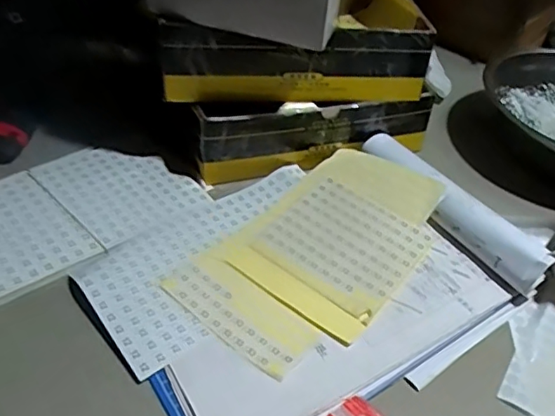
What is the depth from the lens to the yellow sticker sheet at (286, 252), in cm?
47.9
